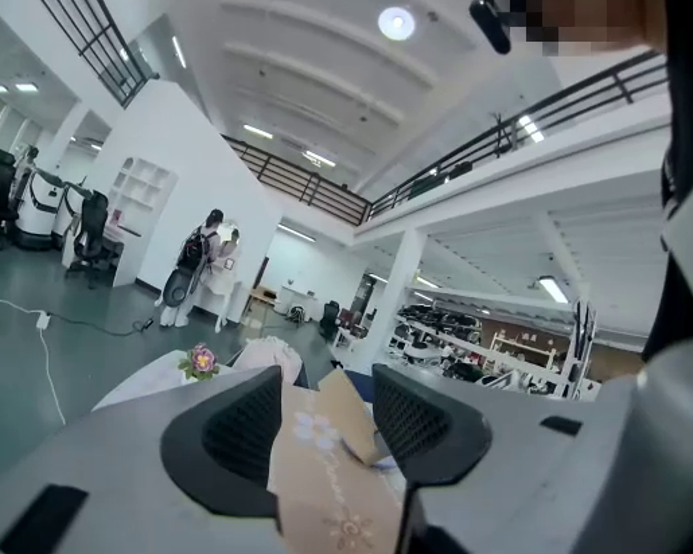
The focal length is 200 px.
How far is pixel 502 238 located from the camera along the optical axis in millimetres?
2428

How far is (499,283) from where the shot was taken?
13.063ft

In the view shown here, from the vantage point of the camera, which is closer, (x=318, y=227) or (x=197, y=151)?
(x=197, y=151)

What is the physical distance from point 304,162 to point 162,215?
20.958 ft

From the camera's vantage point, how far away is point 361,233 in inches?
181.26

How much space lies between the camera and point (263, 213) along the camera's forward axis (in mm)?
2894

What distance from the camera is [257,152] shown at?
4230 mm

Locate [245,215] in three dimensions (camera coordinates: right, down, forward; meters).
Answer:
(-1.533, -0.944, 2.796)

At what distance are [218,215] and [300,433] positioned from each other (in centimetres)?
227.1

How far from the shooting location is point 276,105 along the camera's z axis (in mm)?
5091

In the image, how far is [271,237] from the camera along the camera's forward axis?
2.947m

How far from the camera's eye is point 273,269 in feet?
17.208

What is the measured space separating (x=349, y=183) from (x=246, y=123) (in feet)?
15.731

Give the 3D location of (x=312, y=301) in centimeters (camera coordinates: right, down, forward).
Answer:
(-91.2, 68.7, 547.2)

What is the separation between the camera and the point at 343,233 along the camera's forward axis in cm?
487.9

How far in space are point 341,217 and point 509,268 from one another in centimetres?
376.1

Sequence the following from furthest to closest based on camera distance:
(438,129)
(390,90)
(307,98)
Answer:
(307,98)
(390,90)
(438,129)

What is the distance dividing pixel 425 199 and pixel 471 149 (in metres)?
1.153

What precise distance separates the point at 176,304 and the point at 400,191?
173.63 inches

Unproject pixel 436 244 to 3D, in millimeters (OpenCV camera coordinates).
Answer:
(1580, -566, 3423)

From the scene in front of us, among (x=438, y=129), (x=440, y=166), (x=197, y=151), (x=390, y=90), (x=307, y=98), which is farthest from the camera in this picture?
(x=307, y=98)

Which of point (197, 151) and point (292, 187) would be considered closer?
point (197, 151)
